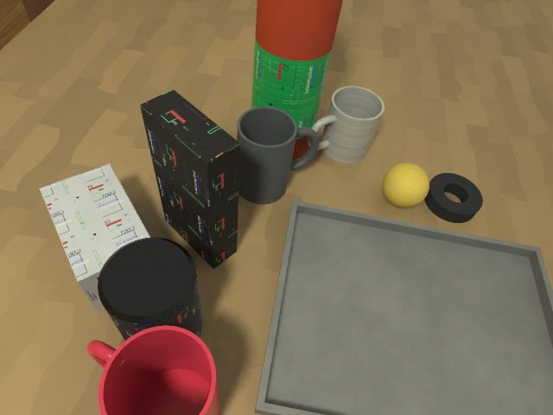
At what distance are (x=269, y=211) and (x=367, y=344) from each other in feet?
0.626

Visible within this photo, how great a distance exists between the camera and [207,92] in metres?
0.617

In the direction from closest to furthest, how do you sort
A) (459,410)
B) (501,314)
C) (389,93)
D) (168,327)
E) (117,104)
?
(168,327) < (459,410) < (501,314) < (117,104) < (389,93)

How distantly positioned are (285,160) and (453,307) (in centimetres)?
24.5

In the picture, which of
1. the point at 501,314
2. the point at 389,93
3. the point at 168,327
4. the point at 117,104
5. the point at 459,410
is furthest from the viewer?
the point at 389,93

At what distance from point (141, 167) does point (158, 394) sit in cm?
28.0

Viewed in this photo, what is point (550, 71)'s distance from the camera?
2.474 ft

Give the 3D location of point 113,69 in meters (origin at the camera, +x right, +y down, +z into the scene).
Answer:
(-0.259, -0.219, 0.627)

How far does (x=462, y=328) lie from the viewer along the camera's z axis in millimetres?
419

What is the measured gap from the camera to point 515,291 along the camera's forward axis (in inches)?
17.78

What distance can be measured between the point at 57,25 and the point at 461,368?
0.794 m

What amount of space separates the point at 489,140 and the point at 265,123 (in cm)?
37.2

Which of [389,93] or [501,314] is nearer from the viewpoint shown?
[501,314]

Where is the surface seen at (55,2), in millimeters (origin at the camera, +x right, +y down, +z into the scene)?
(-408, -379, 729)

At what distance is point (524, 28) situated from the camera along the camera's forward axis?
85.0cm

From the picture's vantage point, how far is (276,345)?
389 mm

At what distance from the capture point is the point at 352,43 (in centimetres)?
74.4

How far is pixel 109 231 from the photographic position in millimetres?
374

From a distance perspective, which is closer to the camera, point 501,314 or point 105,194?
point 105,194

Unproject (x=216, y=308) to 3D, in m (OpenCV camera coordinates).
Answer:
(-0.062, 0.104, 0.408)

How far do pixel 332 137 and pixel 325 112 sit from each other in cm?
10.0

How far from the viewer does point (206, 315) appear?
403 mm
